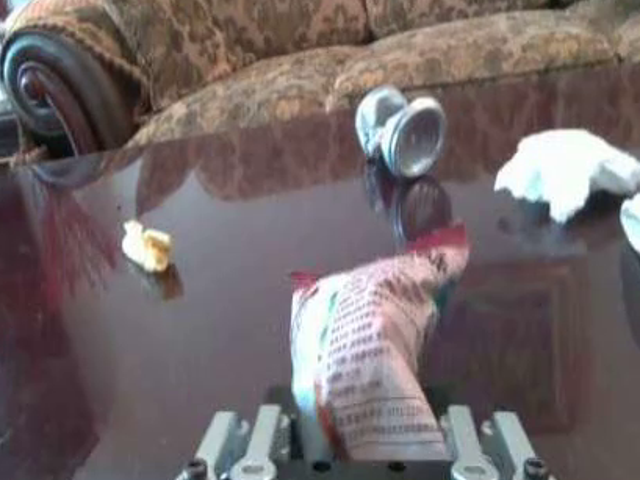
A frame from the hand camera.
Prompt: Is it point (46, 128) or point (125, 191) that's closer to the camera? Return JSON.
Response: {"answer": "point (125, 191)"}

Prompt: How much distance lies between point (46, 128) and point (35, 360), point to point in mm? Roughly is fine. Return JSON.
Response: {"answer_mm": 1169}

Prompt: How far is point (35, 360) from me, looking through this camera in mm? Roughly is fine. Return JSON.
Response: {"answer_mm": 343}

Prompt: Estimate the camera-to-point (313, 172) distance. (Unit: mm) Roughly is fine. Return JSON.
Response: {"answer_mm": 510}

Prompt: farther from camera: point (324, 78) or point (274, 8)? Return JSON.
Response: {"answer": "point (274, 8)"}

